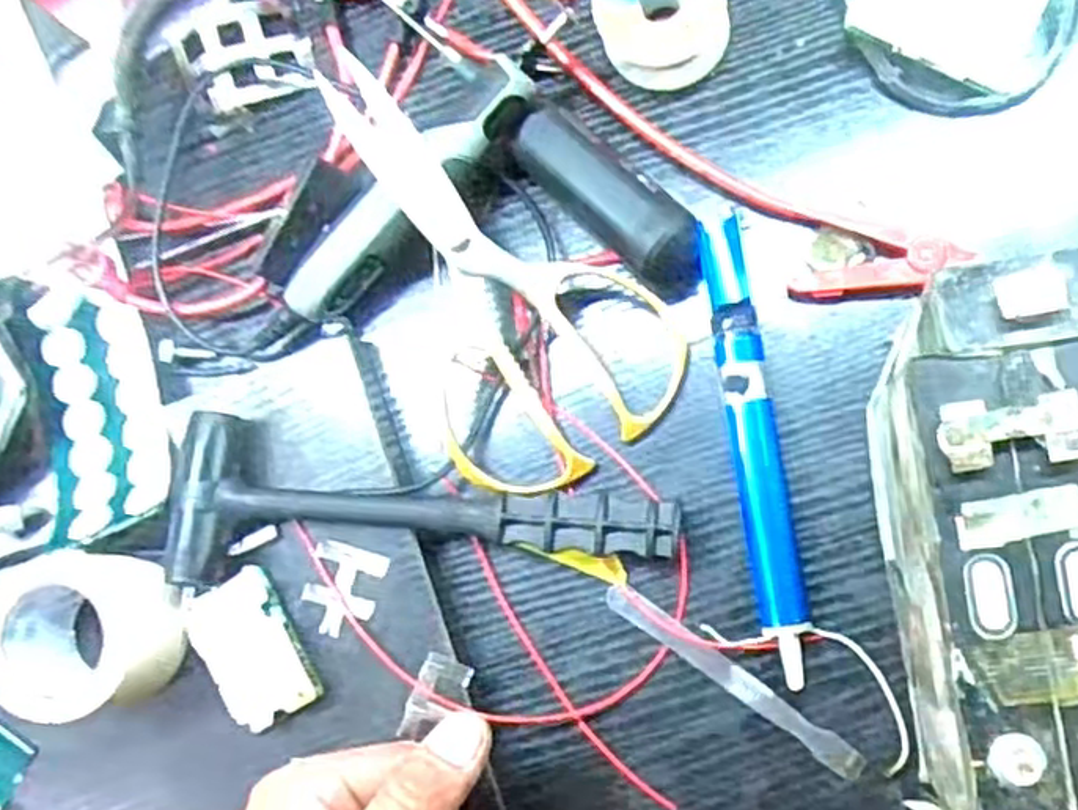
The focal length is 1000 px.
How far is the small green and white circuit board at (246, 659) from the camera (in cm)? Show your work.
Edge pixels: (215, 586), (288, 714)
True span across the view ≈ 6.0 cm
Apparent span = sqrt((288 - 215)^2 + (714 - 586)^2) = 147 px
Depth = focal length * true span / apparent span = 1000 * 6.0 / 147 = 40.8 cm
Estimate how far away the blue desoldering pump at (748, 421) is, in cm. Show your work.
Edge pixels: (714, 217), (796, 691)
True span across the view ≈ 19.3 cm
Apparent span = sqrt((796 - 714)^2 + (691 - 217)^2) = 481 px
Depth = focal length * true span / apparent span = 1000 * 19.3 / 481 = 40.1 cm
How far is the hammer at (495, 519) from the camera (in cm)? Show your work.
Edge pixels: (172, 509), (680, 509)
True span across the view ≈ 20.1 cm
Apparent span = 680 - 172 = 508 px
Depth = focal length * true span / apparent span = 1000 * 20.1 / 508 = 39.6 cm
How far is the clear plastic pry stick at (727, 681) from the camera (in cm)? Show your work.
Edge pixels: (609, 588), (862, 773)
True span across the view ≈ 12.5 cm
Apparent span = sqrt((862 - 609)^2 + (773 - 588)^2) = 313 px
Depth = focal length * true span / apparent span = 1000 * 12.5 / 313 = 39.9 cm
